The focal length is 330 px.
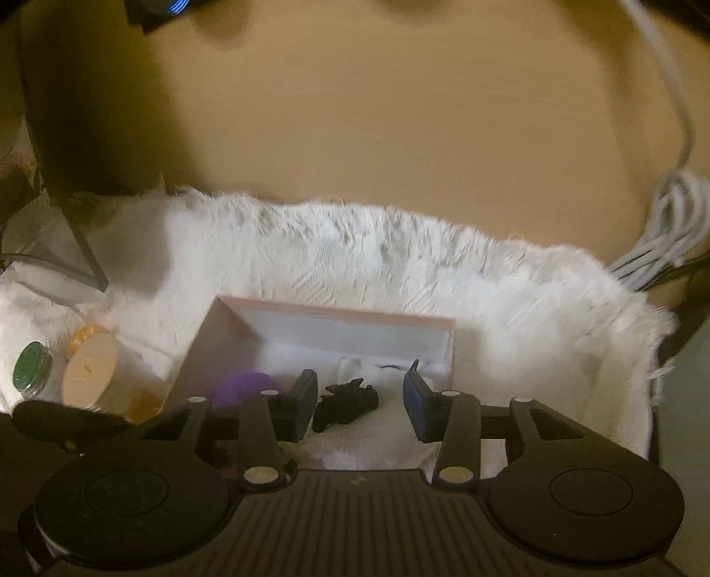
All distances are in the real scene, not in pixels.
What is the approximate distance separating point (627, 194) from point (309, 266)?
0.271 metres

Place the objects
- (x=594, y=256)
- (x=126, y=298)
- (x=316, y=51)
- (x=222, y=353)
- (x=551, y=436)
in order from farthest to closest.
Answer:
(x=126, y=298) → (x=222, y=353) → (x=594, y=256) → (x=316, y=51) → (x=551, y=436)

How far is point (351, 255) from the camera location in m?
0.280

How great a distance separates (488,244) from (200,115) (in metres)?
0.293

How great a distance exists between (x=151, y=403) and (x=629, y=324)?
15.63 inches

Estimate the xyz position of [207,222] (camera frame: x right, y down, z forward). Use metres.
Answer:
(-0.149, -0.079, 0.288)

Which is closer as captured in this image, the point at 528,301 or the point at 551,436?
the point at 551,436

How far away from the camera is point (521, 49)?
143 millimetres

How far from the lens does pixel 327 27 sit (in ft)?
0.562

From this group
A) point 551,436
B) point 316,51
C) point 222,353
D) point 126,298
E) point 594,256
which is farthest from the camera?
point 126,298

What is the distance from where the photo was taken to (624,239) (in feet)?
0.666

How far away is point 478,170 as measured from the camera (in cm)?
22.1

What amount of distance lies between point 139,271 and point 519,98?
1.351 feet

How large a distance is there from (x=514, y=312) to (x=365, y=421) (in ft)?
0.520

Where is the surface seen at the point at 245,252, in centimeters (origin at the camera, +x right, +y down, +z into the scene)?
(-10.4, -4.6, 28.0)

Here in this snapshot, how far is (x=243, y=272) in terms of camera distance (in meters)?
0.282

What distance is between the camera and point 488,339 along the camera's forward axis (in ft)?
0.911

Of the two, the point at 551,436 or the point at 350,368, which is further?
the point at 350,368

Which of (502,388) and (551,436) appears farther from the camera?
(502,388)

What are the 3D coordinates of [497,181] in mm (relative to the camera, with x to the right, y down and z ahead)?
(102, -92, 220)

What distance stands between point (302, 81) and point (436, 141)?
4.48 inches

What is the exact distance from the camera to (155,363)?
293 millimetres

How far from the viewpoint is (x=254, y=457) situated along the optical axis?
0.199 feet
